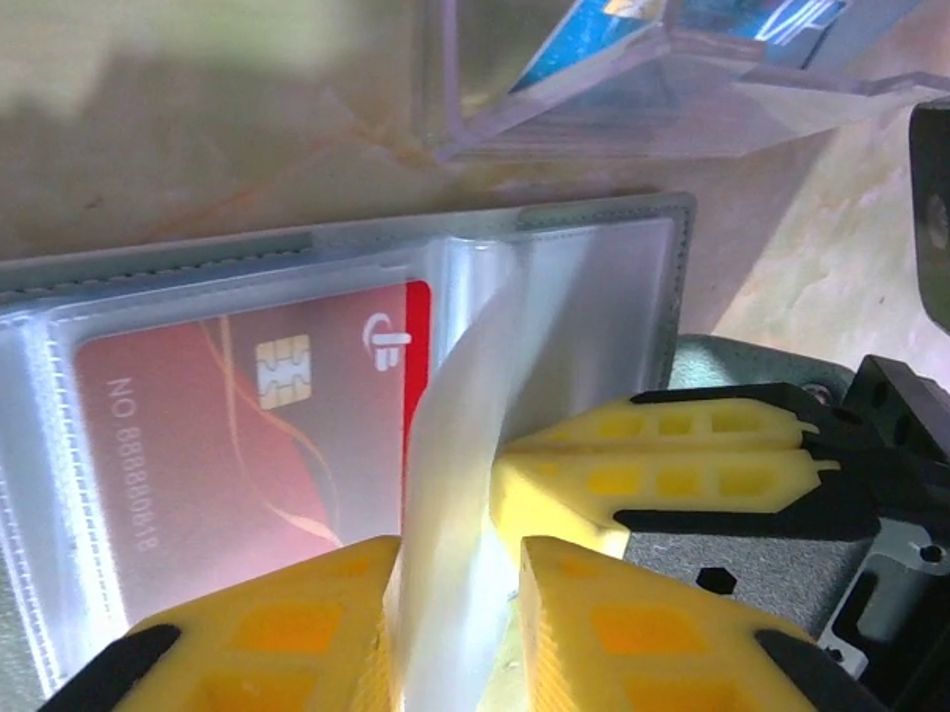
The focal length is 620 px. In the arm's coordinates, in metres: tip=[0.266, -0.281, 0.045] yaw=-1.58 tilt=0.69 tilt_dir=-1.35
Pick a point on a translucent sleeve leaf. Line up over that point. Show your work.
Translucent sleeve leaf: at (463, 414)
Going straight down, the gripper lands at: (383, 461)
Error right in the picture ≈ 0.019 m
Error up in the picture ≈ 0.003 m
Picture right, in the arm's axes = (cos(yaw), sin(yaw)) = (cos(-1.58), sin(-1.58)) = (-0.009, -1.000)
Picture up, in the arm's axes = (-sin(yaw), cos(yaw)) = (1.000, -0.009)
Move = error right × picture right + error up × picture up = 0.019 × (-0.009, -1.000) + 0.003 × (1.000, -0.009) = (0.003, -0.019) m
Target = tip + move = (0.266, -0.281) + (0.003, -0.019) = (0.269, -0.300) m
Length of the move = √(0.003² + (-0.019)²) = 0.019 m
Lined up before the move (within 0.02 m)? 0.019 < 0.02, so yes
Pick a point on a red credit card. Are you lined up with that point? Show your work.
Red credit card: at (237, 414)
Going straight down, the gripper lands at: (383, 461)
Error right in the picture ≈ -0.025 m
Error up in the picture ≈ 0.017 m
Picture right, in the arm's axes = (cos(yaw), sin(yaw)) = (cos(-1.58), sin(-1.58)) = (-0.009, -1.000)
Picture up, in the arm's axes = (-sin(yaw), cos(yaw)) = (1.000, -0.009)
Move = error right × picture right + error up × picture up = -0.025 × (-0.009, -1.000) + 0.017 × (1.000, -0.009) = (0.017, 0.025) m
Target = tip + move = (0.266, -0.281) + (0.017, 0.025) = (0.283, -0.256) m
Length of the move = √(0.017² + 0.025²) = 0.030 m
Lined up (within 0.02 m)? 0.030 ≥ 0.02, so no
